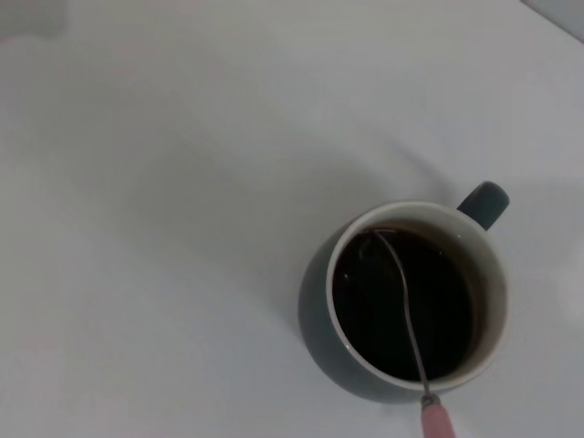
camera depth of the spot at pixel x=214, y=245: 31.5 cm
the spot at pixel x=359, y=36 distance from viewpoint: 36.0 cm
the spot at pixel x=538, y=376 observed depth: 30.8 cm
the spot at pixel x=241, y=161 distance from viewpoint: 33.0 cm
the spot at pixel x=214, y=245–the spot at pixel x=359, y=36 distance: 16.5 cm
